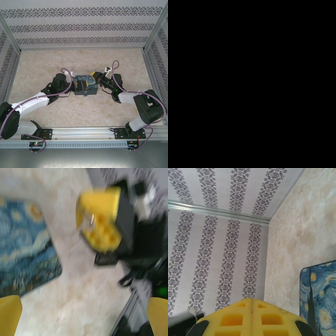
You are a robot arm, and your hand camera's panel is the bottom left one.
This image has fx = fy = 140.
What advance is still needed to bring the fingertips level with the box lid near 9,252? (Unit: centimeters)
8.2
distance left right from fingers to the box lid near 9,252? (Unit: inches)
3.6 left
